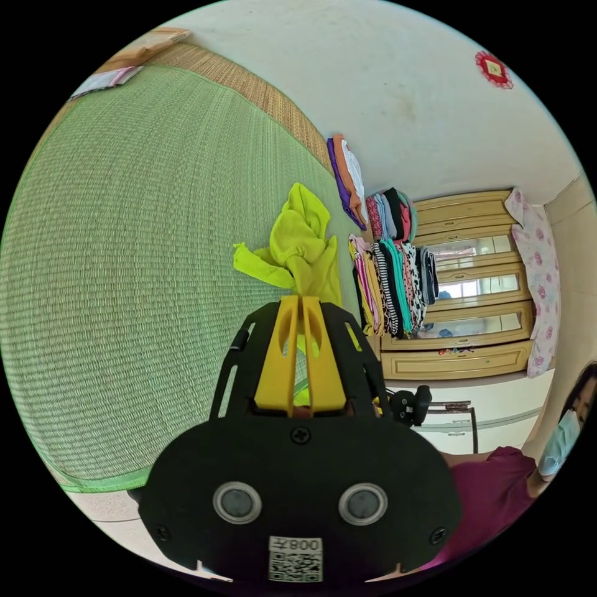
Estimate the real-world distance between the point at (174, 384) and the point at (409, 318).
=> Roughly 0.895 metres.
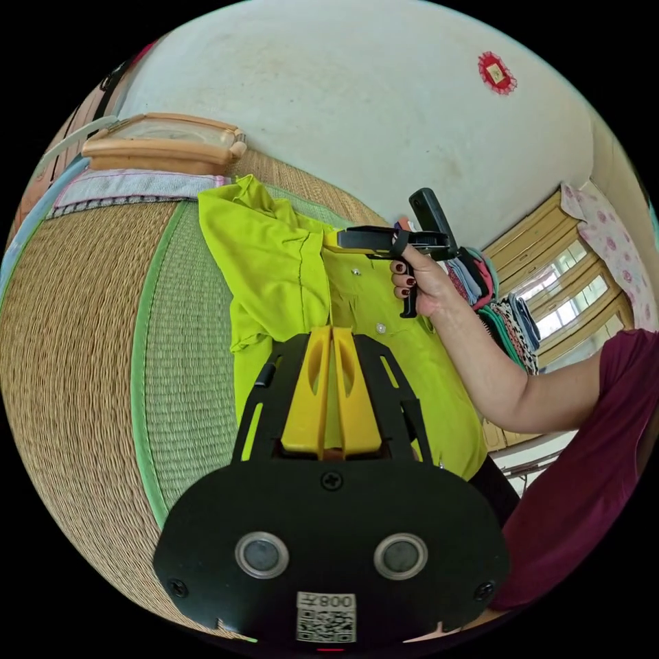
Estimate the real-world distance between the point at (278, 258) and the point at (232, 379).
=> Roughly 0.215 metres.
